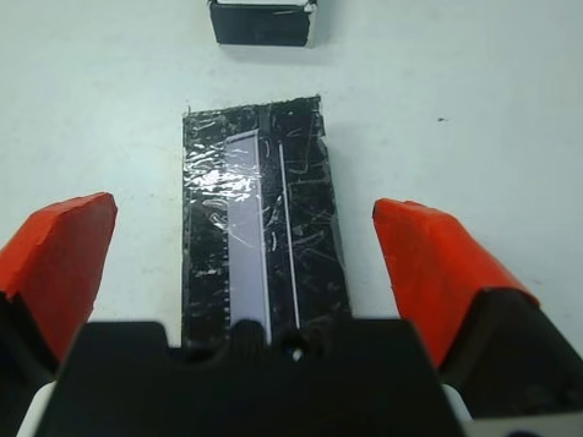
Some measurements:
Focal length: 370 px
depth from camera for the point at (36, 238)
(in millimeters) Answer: Somewhere near 78 mm.
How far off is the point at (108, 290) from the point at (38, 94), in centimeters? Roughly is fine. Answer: Looks like 13 cm.
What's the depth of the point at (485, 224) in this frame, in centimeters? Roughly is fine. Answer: Roughly 17 cm from the viewpoint.
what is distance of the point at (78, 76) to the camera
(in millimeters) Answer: It's about 202 mm away.
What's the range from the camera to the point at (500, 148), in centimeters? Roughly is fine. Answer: Somewhere near 18 cm.
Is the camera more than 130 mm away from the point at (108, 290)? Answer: yes
